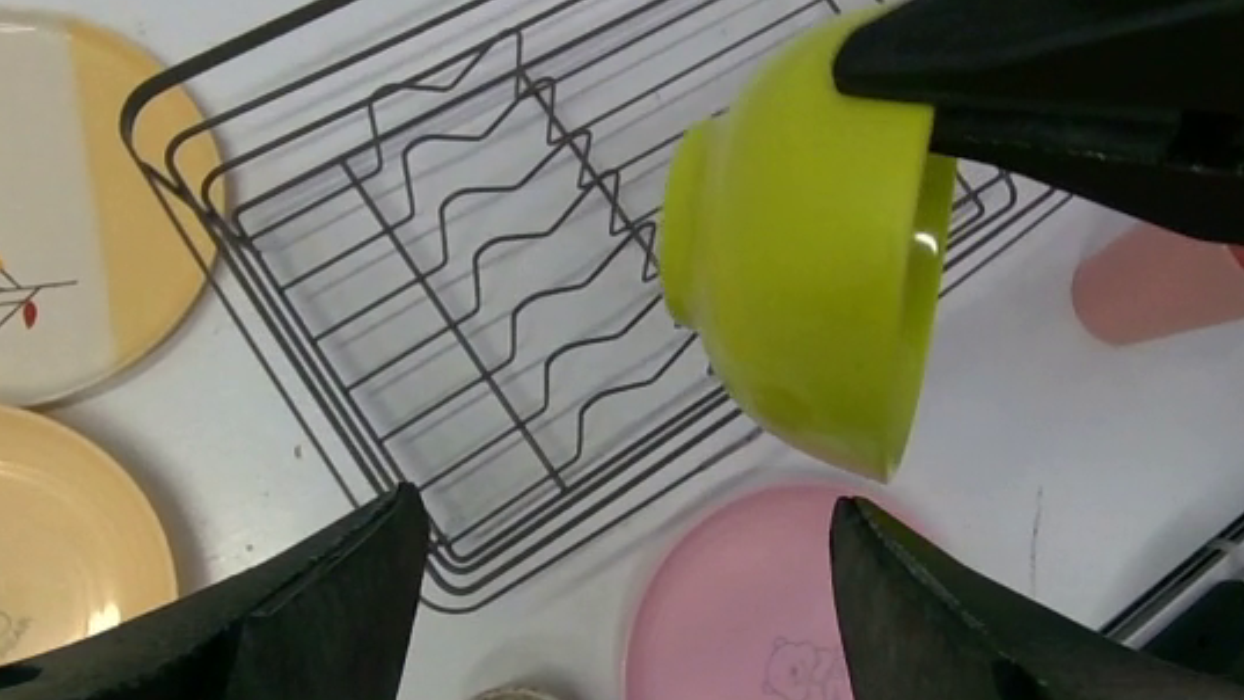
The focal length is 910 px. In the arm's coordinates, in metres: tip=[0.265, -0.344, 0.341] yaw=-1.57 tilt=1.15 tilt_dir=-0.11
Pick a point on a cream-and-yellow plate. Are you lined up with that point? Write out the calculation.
Cream-and-yellow plate: pixel (15, 214)
Where the gripper would land if it went straight down: (495, 598)
Offset right in the image ≈ -0.244 m
Offset up in the image ≈ 0.178 m
Image right, in the arm's axes = (cos(yaw), sin(yaw)) = (cos(-1.57), sin(-1.57)) = (0.001, -1.000)
Image up, in the arm's axes = (-sin(yaw), cos(yaw)) = (1.000, 0.001)
Move = offset right × image right + offset up × image up = -0.244 × (0.001, -1.000) + 0.178 × (1.000, 0.001) = (0.178, 0.244) m
Goal = tip + move = (0.265, -0.344) + (0.178, 0.244) = (0.443, -0.100) m
Length of the move = √(0.178² + 0.244²) = 0.302 m
Lined up (within 0.02 m)? 0.302 ≥ 0.02, so no
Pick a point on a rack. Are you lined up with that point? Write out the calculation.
Rack: pixel (274, 341)
Where the gripper would land if it went straight down: (495, 598)
Offset right in the image ≈ -0.118 m
Offset up in the image ≈ 0.125 m
Image right, in the arm's axes = (cos(yaw), sin(yaw)) = (cos(-1.57), sin(-1.57)) = (0.001, -1.000)
Image up, in the arm's axes = (-sin(yaw), cos(yaw)) = (1.000, 0.001)
Move = offset right × image right + offset up × image up = -0.118 × (0.001, -1.000) + 0.125 × (1.000, 0.001) = (0.125, 0.118) m
Goal = tip + move = (0.265, -0.344) + (0.125, 0.118) = (0.390, -0.226) m
Length of the move = √(0.125² + 0.118²) = 0.172 m
Lined up (within 0.02 m)? 0.172 ≥ 0.02, so no
